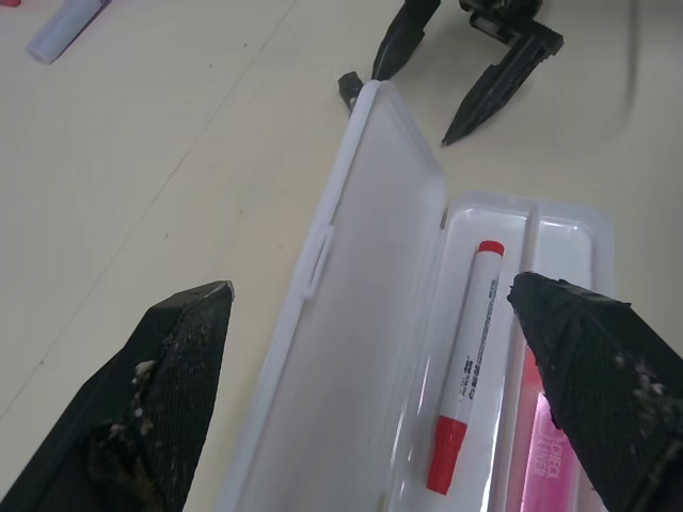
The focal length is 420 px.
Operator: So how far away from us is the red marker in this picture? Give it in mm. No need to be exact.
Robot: 195 millimeters.
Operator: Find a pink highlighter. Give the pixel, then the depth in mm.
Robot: (554, 459), 171 millimeters
